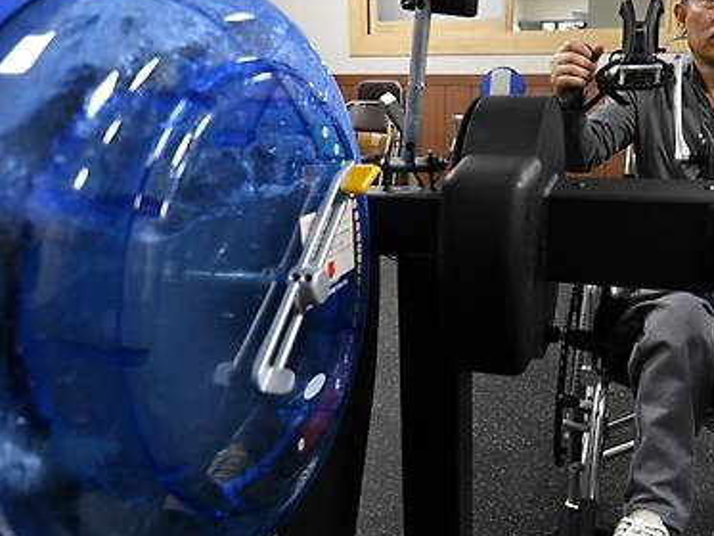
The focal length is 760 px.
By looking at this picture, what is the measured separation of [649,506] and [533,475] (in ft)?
1.99

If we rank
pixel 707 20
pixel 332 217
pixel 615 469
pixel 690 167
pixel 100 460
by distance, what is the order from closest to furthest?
pixel 100 460
pixel 332 217
pixel 690 167
pixel 707 20
pixel 615 469

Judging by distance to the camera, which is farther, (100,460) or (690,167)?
(690,167)

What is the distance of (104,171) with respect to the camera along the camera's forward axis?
0.38m

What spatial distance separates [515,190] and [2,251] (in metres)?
0.25

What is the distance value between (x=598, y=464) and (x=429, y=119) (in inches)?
180

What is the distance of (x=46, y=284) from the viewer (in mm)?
368

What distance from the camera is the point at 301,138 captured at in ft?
1.69

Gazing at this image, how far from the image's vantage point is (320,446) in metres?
0.56

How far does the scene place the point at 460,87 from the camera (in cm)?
552

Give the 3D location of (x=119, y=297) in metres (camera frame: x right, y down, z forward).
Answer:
(-0.12, 0.01, 0.39)

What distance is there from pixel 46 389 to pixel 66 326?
31mm

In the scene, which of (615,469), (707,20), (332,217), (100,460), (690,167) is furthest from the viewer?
(615,469)

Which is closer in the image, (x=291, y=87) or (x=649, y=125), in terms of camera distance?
(x=291, y=87)

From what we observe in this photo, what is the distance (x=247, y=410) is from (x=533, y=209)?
8.3 inches

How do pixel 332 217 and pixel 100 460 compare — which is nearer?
pixel 100 460

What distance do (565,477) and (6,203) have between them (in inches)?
64.7

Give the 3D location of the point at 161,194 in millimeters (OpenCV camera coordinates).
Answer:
(-100, -38, 403)

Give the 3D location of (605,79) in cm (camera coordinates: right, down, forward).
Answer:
(38, -29, 114)

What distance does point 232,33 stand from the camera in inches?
18.4

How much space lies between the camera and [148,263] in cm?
40

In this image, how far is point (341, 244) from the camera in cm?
50

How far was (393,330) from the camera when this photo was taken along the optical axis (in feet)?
9.53
